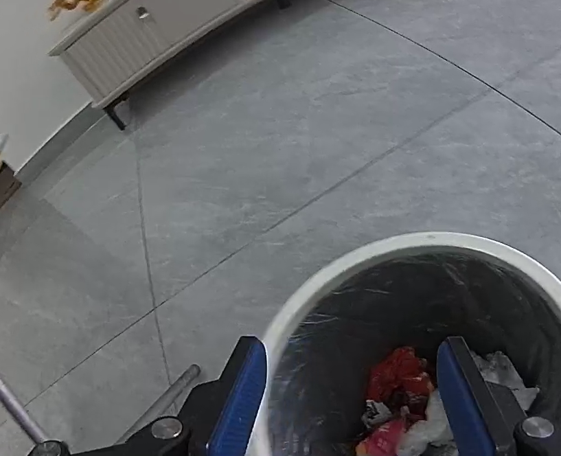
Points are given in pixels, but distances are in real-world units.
Q: distance between pixel (x=216, y=17) and pixel (x=255, y=41)? around 0.16m
Camera-to-pixel (x=334, y=357) range? around 0.35m
I'd like the distance from the camera to pixel (x=255, y=41). around 1.34m
As seen in the photo, which lies farther from the camera: pixel (x=112, y=35) or pixel (x=75, y=148)? pixel (x=75, y=148)
More than 2.5m between the camera and pixel (x=216, y=17)? Yes or no? no
